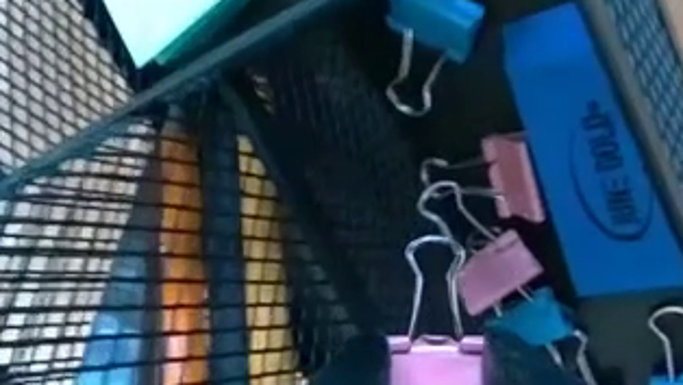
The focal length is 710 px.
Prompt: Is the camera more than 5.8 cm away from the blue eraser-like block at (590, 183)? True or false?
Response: True

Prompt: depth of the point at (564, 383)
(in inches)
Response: About 3.2 in

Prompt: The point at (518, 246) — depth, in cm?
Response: About 13.0 cm

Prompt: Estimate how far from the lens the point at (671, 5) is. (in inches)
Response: About 4.4 in

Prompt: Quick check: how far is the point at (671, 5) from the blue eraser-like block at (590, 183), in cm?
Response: About 3.0 cm

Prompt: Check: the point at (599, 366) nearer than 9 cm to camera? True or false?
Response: False

